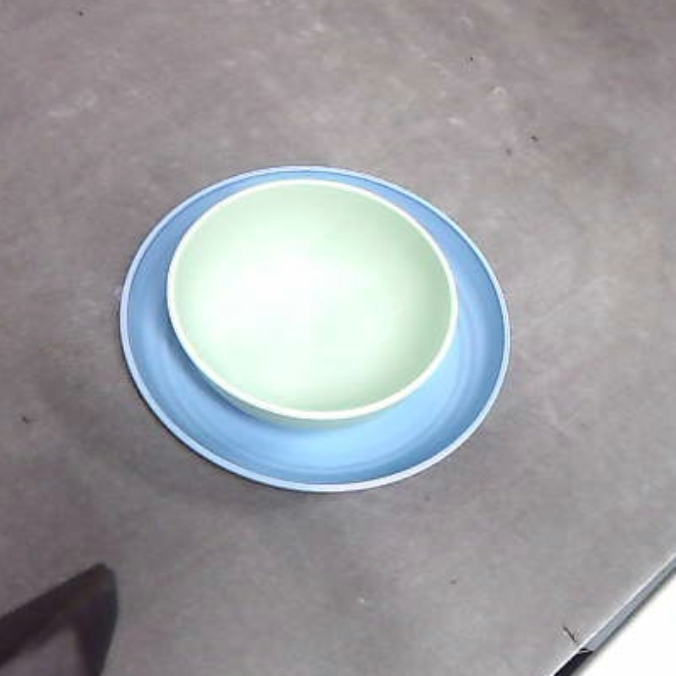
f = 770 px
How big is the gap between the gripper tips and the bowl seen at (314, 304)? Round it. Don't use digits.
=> Twelve inches
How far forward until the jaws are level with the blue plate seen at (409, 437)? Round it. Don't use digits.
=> Ten inches
